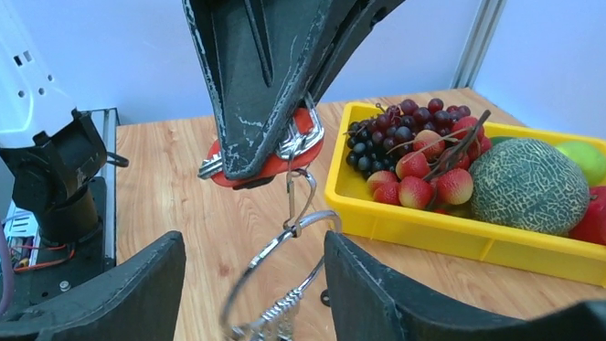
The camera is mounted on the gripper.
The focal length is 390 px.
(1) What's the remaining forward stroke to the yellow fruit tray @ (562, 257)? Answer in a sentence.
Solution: The approach depth from the fingertips to the yellow fruit tray @ (562, 257) is about 13.2 cm.
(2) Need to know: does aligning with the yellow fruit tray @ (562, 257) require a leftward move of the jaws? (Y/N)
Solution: N
